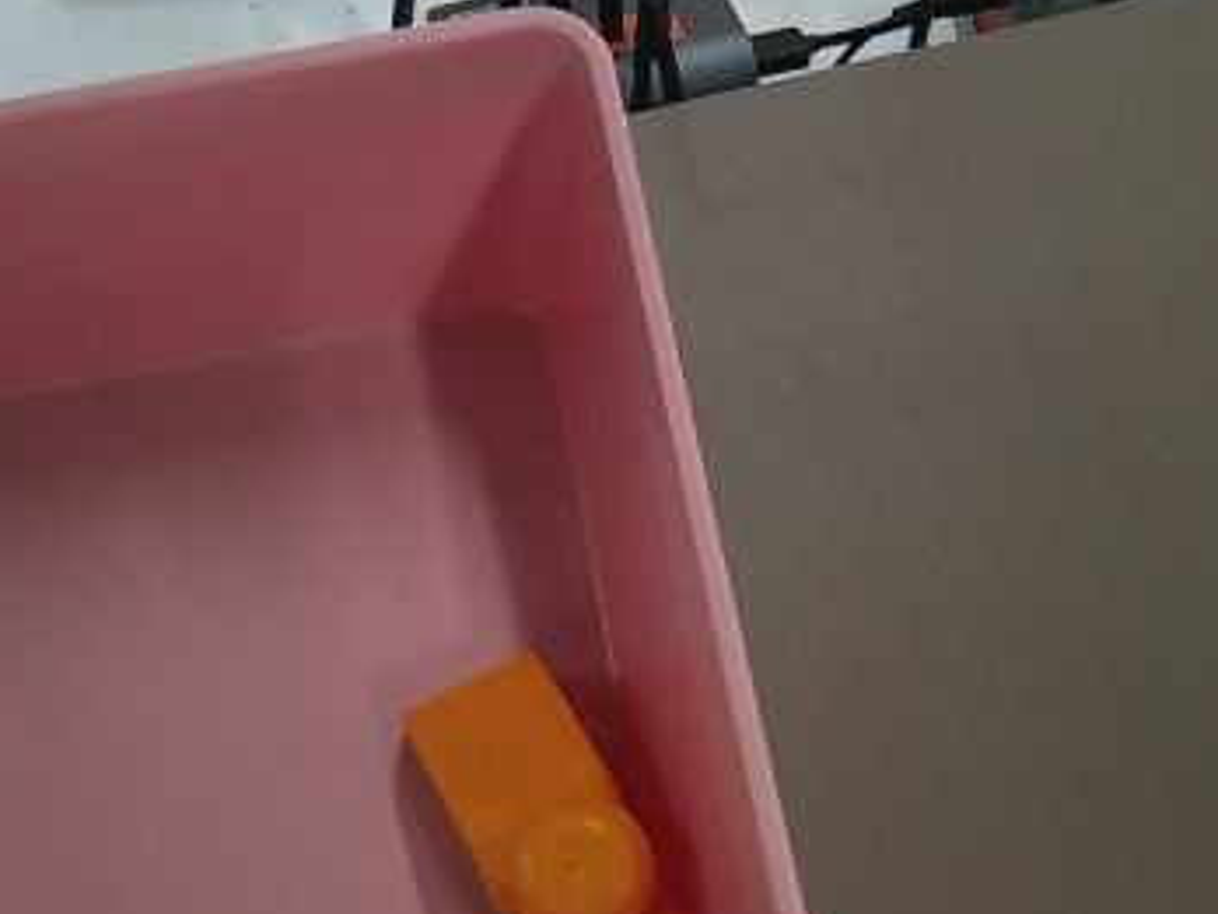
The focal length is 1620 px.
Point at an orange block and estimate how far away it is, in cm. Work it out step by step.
Pixel: (551, 835)
Opposite edges: (471, 852), (613, 784)
Size in the image = √((613 − 471)² + (852 − 784)²) = 157 px
Actual size ≈ 3.0 cm
Depth = focal length × actual size / size in the image = 1620 × 3.0 / 157 = 31.0 cm
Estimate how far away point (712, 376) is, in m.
0.382
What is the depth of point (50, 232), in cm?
33.0
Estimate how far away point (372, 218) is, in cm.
34.3
